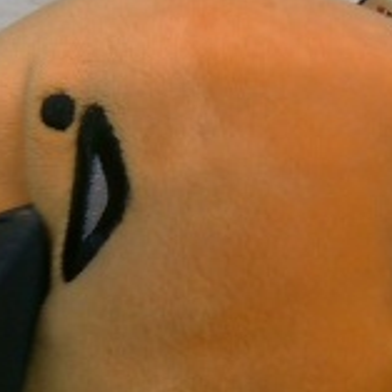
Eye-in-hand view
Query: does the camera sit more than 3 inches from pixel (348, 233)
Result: Yes
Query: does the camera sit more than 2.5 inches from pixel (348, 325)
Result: Yes
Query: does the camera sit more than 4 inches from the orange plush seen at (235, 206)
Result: No
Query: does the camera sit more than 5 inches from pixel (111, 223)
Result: No
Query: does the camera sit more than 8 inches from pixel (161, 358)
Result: No
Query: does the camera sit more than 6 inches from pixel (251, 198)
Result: No
